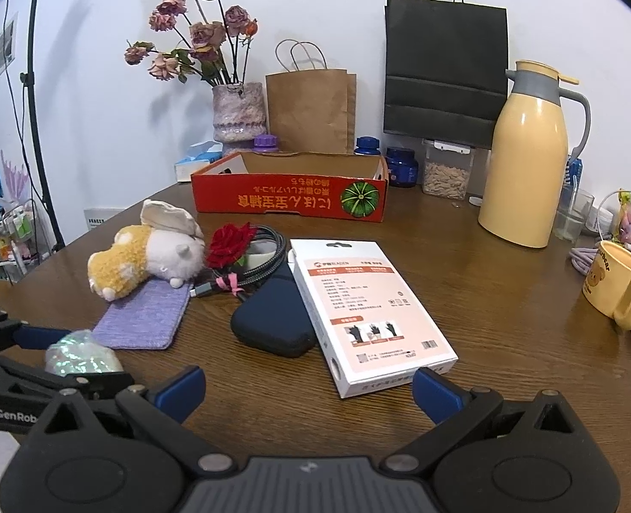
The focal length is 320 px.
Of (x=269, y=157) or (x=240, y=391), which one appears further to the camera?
(x=269, y=157)

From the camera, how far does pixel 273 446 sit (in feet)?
0.563

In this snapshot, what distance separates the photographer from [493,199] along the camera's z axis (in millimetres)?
464

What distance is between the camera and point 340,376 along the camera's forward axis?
194 mm

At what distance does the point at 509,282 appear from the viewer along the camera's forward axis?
34.8 centimetres

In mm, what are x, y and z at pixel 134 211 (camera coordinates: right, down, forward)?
(-374, -103, 580)

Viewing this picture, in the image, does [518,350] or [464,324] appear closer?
[518,350]

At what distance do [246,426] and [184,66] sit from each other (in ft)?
2.491

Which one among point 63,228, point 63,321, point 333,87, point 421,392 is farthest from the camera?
point 63,228

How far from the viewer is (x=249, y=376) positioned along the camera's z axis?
22.3 cm

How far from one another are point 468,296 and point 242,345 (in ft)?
0.795

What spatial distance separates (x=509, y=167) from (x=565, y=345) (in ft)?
0.959

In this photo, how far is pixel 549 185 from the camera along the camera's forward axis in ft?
1.283

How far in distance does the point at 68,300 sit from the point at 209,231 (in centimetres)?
23.4

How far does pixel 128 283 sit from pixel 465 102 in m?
0.641

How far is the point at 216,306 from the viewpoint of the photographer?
0.982ft

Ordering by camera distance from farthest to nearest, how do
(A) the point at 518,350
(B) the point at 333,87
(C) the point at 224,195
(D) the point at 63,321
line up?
(B) the point at 333,87, (C) the point at 224,195, (D) the point at 63,321, (A) the point at 518,350

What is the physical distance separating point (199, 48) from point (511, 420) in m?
0.735

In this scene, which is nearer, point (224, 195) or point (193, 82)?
point (224, 195)

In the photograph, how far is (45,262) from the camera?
39.6 centimetres

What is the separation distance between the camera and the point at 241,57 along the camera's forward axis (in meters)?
0.713

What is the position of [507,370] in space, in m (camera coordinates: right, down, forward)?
(0.167, 0.092, 0.224)

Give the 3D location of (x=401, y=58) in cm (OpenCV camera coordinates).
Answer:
(17.1, -40.4, 53.3)
